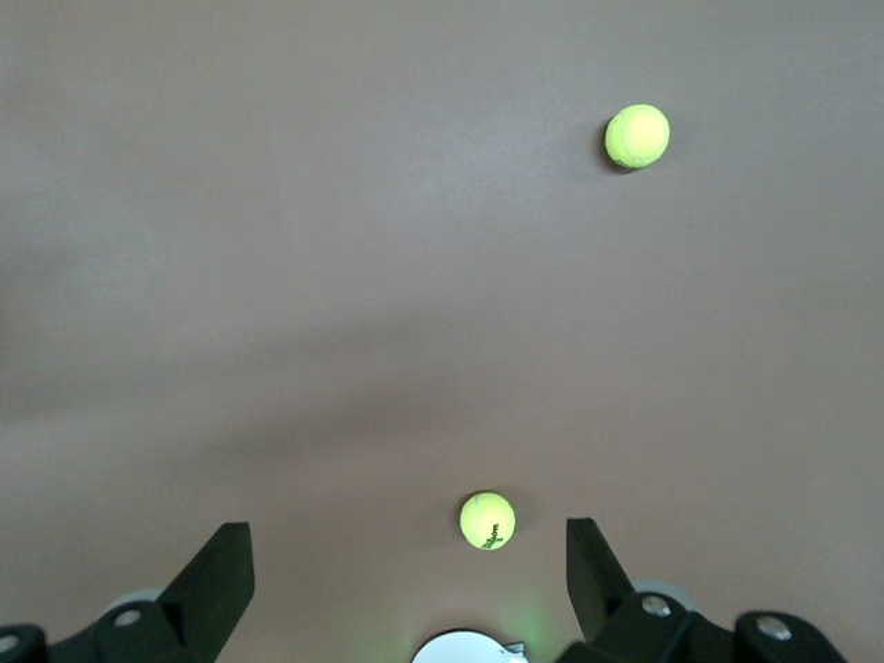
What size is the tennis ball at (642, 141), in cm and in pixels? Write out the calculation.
True size: about 6.4 cm
Opposite edges: (616, 115), (658, 157)
Size in pixels = sqrt((658 - 616)^2 + (157 - 115)^2) = 59 px
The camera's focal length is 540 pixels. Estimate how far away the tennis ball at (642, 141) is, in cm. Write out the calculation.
Distance = focal length * true size / size in pixels = 540 * 6.4 / 59 = 58.6 cm
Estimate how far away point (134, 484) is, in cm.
67.6
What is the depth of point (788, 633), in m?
0.09
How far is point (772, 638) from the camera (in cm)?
9.2
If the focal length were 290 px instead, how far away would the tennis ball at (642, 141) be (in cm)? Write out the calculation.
Distance = focal length * true size / size in pixels = 290 * 6.4 / 59 = 31.5 cm
